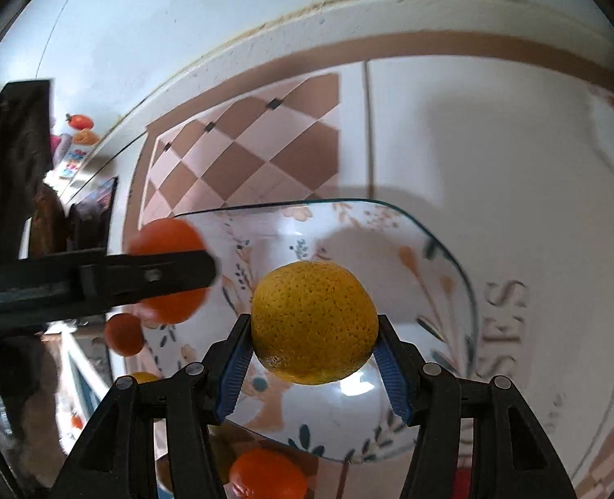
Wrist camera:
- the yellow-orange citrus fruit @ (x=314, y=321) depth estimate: 0.082 m
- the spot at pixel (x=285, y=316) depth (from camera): 0.084 m
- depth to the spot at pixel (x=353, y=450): 0.114 m
